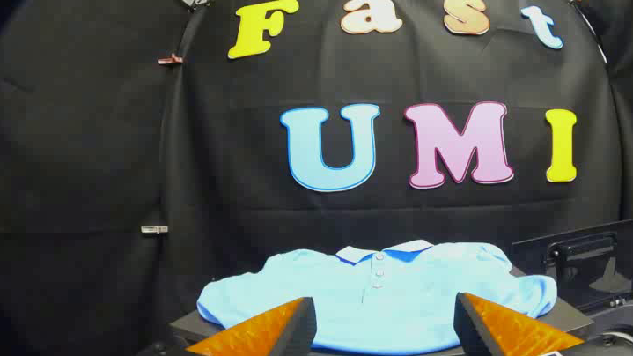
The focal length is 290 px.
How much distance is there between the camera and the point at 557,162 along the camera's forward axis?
76.1 centimetres

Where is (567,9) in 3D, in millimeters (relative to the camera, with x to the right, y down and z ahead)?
(1140, -996, 751)

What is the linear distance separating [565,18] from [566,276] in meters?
1.341

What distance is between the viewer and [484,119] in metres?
0.836

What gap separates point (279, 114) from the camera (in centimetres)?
98.6

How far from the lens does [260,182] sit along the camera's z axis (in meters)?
0.992

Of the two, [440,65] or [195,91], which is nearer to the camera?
[440,65]

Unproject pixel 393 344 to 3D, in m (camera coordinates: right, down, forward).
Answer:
(0.047, 0.139, 0.170)

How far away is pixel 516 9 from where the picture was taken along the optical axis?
0.817 m

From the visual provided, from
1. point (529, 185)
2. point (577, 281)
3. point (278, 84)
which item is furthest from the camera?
point (278, 84)

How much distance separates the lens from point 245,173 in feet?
3.295

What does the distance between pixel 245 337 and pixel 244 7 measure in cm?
137.8

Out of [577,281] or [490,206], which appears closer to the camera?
[577,281]

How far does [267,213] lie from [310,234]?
0.561 ft

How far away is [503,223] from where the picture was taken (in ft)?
2.628

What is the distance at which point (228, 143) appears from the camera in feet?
3.350

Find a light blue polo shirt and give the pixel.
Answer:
[378, 298]

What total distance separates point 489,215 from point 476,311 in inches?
33.84
